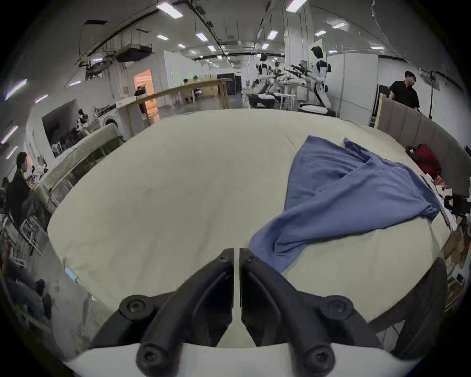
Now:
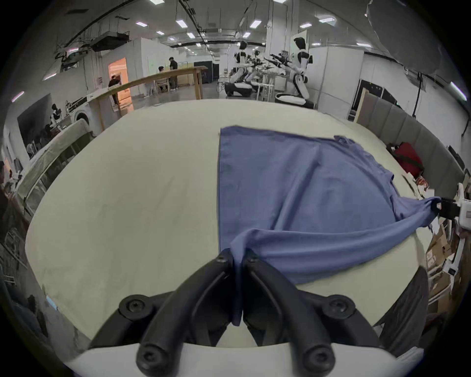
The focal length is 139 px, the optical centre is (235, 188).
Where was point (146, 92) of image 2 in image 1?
[172, 103]
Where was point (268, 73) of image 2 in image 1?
[289, 83]
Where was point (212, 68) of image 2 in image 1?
[234, 80]
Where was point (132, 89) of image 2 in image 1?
[158, 100]
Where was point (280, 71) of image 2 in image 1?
[301, 81]
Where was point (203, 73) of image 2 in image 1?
[228, 85]
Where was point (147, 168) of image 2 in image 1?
[194, 160]
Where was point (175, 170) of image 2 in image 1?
[222, 162]
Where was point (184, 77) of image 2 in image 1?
[208, 89]
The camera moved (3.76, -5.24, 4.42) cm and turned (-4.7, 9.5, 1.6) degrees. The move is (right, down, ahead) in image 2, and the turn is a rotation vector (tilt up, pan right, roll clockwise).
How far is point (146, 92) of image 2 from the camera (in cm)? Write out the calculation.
Same point in image 1: (172, 103)
Lens distortion: too large to triangulate
Depth by eye ≈ 431.5 cm
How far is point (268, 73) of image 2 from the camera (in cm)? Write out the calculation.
Same point in image 1: (289, 83)
Lens distortion: too large to triangulate
Depth by eye ≈ 263.4 cm
